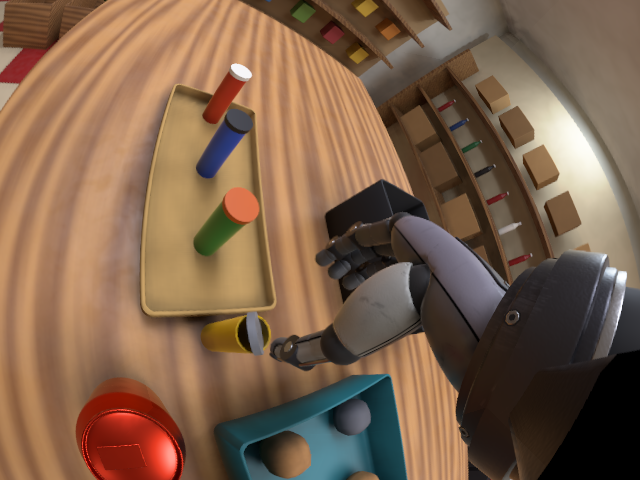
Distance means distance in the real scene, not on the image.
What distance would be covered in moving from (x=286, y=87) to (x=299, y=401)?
547mm

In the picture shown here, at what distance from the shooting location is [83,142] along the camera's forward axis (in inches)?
6.07

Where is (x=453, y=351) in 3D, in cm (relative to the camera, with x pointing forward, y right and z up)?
(5.4, 3.5, -2.9)

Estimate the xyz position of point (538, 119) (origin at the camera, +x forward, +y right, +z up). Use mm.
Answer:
(1904, 2646, 1459)

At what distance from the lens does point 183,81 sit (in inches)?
10.62

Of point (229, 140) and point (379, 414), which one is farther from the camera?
point (379, 414)

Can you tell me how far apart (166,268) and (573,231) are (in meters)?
3.21

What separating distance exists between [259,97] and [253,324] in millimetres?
392

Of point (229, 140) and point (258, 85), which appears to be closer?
point (229, 140)

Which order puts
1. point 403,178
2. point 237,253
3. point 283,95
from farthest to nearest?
point 403,178, point 283,95, point 237,253

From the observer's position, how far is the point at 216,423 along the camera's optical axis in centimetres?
16.5

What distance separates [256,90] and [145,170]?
0.27 meters

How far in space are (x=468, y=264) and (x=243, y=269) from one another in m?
0.22

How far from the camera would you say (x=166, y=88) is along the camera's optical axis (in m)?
0.25

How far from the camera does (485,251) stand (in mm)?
2155

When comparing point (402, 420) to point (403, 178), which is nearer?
point (402, 420)

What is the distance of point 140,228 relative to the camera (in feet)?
0.61

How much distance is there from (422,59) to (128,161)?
4.26 meters

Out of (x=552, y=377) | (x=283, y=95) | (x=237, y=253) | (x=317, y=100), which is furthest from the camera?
(x=317, y=100)

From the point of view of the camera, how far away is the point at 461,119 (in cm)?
268.0

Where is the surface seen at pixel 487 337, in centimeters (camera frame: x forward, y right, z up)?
(4.3, 3.7, -2.2)

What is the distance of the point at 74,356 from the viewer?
0.11 metres

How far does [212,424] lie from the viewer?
6.37 inches
